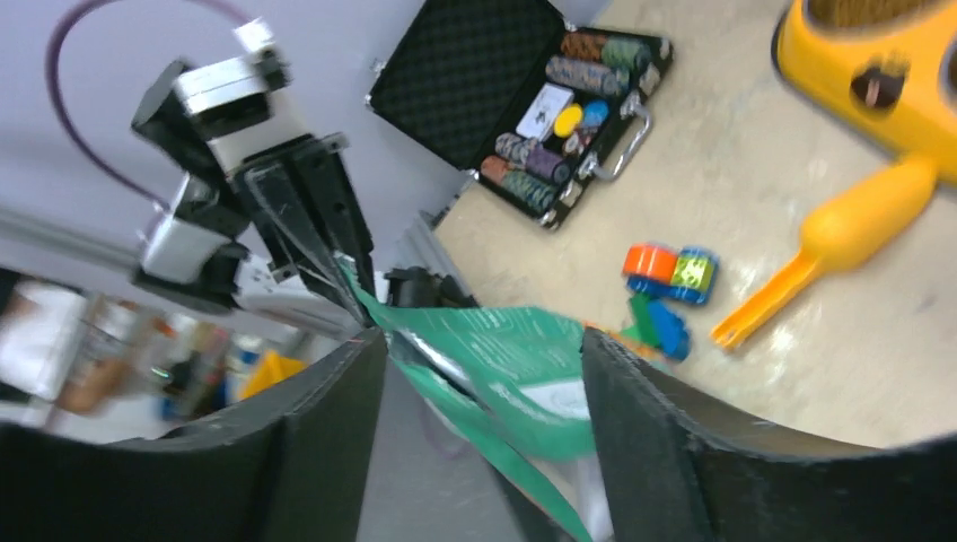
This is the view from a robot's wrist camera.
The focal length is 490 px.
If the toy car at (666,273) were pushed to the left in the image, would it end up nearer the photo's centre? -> yes
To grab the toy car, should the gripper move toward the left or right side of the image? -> right
